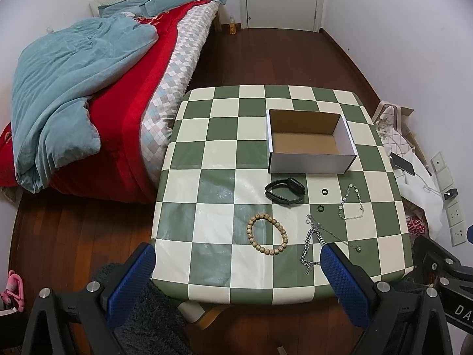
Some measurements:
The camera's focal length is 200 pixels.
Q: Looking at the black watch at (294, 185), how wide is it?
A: ~7.7 centimeters
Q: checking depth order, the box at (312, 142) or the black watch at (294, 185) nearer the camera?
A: The black watch
